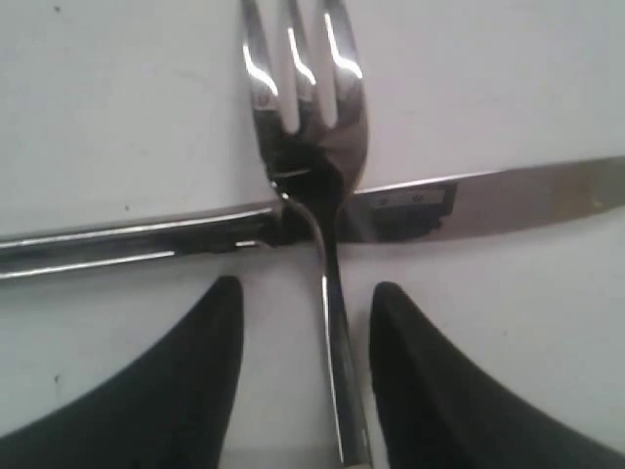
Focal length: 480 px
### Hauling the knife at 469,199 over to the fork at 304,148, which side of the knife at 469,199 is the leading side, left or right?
left

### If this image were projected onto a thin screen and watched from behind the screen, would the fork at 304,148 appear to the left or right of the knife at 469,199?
right

